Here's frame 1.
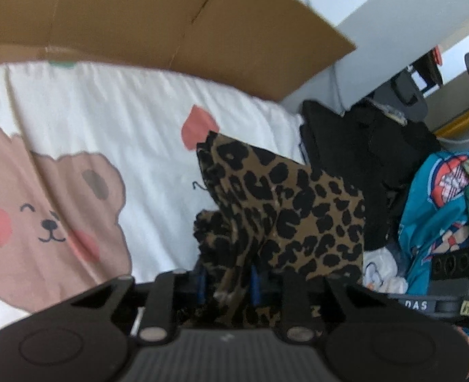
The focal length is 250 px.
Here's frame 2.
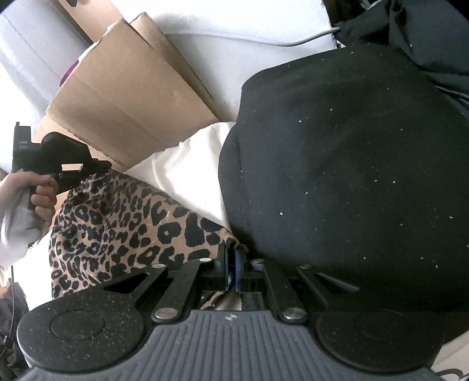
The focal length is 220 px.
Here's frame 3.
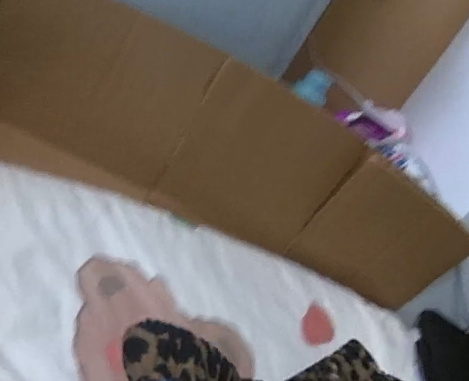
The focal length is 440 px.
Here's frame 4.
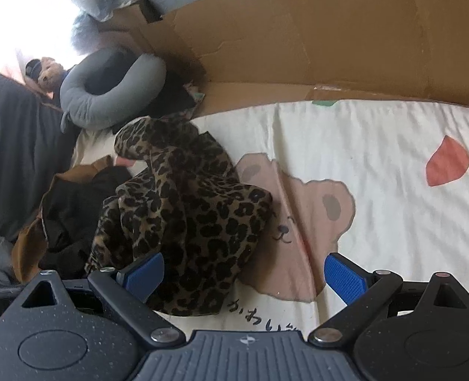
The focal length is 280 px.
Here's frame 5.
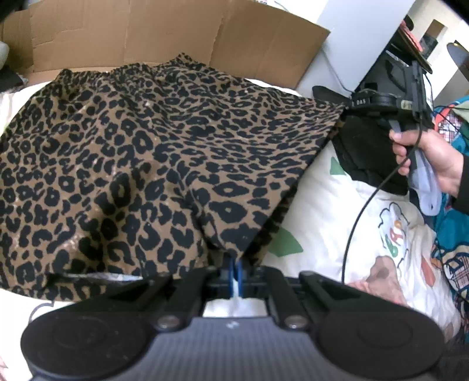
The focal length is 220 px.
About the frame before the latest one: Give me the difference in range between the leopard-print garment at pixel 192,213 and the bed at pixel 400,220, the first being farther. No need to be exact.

2 inches behind.

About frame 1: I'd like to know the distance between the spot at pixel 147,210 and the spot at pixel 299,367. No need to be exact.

They're about 9 inches apart.

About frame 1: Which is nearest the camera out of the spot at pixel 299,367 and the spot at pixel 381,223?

That would be the spot at pixel 299,367.

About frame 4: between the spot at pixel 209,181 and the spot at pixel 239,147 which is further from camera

The spot at pixel 239,147 is further away.

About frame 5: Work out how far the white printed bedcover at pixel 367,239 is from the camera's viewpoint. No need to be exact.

Approximately 13 inches.

